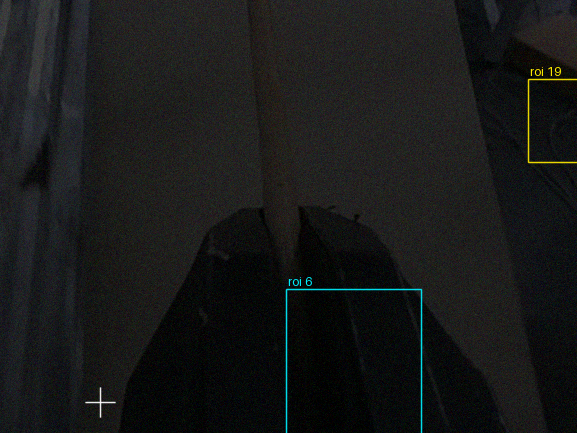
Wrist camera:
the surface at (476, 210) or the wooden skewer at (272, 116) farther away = The surface at (476, 210)
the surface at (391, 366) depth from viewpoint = 0.066 m
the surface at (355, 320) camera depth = 0.070 m
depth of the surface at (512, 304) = 0.197 m
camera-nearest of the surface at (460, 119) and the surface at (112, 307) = The surface at (112, 307)
